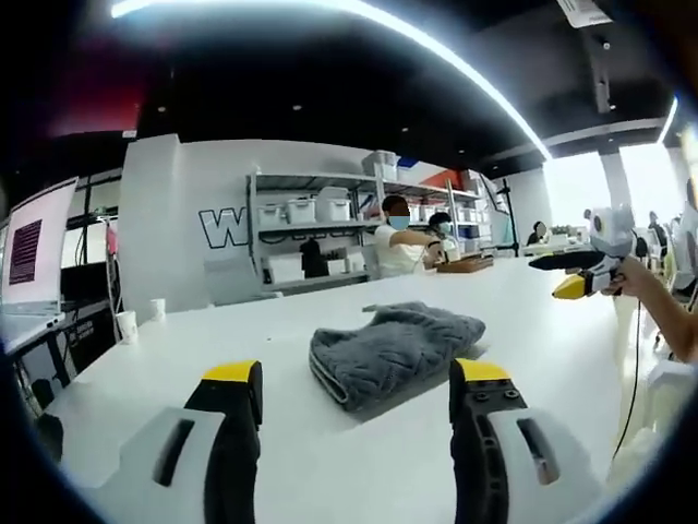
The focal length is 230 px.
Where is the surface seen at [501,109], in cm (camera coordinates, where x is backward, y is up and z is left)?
(-245.9, 234.0, -226.3)

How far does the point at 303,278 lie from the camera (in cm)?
244.4

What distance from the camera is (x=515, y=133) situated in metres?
3.081

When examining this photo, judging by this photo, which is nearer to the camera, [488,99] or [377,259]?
[377,259]

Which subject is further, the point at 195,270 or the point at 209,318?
the point at 195,270

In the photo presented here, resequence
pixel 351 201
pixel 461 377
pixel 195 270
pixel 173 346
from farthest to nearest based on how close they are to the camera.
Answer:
pixel 351 201
pixel 195 270
pixel 173 346
pixel 461 377

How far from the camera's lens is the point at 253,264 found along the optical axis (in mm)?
2002

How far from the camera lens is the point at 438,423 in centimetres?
17.9

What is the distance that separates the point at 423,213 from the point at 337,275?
160.1 centimetres

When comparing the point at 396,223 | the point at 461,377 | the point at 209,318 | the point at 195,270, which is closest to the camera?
the point at 461,377

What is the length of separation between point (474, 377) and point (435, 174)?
489.9 cm

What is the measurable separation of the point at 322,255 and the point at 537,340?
8.415 ft

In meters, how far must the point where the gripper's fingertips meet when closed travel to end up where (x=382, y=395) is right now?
0.139

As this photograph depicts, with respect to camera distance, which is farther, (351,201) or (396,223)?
(351,201)

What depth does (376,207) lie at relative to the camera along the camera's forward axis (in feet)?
10.713

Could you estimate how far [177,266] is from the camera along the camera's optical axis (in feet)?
6.436

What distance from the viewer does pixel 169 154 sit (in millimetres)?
1798

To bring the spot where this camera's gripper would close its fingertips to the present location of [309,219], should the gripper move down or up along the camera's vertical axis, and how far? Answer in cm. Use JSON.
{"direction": "up", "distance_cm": 47.0}

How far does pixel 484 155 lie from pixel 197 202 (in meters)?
5.115

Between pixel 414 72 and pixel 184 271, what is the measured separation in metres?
3.350

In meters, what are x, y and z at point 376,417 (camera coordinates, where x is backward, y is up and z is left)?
(-0.206, -0.164, -0.024)

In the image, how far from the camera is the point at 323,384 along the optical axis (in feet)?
0.914

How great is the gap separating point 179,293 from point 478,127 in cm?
479.6

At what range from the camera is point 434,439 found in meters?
0.157

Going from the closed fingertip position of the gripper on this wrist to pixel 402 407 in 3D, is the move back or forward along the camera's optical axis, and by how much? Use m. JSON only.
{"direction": "forward", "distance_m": 0.092}

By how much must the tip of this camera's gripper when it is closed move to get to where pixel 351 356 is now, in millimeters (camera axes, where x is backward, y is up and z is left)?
(-145, -65, 0)

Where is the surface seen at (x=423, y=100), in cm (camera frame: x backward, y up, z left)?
(-239.7, 209.1, -90.6)
